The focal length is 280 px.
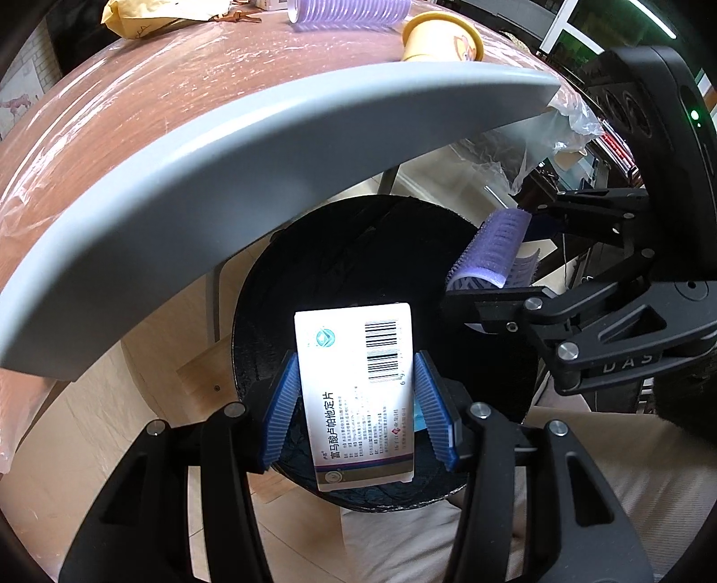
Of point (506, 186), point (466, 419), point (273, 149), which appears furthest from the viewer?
point (506, 186)

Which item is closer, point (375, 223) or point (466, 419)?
point (466, 419)

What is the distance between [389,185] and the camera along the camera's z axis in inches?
38.20

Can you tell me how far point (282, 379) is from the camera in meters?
0.093

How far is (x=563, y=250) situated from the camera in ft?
1.818

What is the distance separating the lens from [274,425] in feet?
0.245

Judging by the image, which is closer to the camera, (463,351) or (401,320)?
(401,320)

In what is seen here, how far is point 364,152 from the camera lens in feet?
0.226

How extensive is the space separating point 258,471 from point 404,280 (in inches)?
6.14

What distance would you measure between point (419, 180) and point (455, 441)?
1.140 metres

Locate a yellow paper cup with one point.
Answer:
(442,43)

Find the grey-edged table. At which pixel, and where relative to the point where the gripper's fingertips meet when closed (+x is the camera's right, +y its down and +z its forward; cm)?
[223,189], offset (-2.6, -5.6, -8.3)

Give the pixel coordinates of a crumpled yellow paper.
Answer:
(134, 17)

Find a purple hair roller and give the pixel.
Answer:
(350, 14)

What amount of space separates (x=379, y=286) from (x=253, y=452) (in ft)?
0.462

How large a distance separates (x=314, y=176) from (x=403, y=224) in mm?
136

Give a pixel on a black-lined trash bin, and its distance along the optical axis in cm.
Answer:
[358,250], 18.2 cm

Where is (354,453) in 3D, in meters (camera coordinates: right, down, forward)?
(0.000, 0.067, 0.102)

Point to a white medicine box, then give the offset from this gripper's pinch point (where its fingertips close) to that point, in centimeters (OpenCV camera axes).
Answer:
(356, 395), offset (0.0, 0.5, -2.8)

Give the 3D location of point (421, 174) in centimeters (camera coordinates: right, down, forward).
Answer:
(27.7, -50.1, 106.6)

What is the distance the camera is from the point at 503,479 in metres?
0.047

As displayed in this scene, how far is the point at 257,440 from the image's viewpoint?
0.211ft

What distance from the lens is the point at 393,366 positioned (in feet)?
0.345
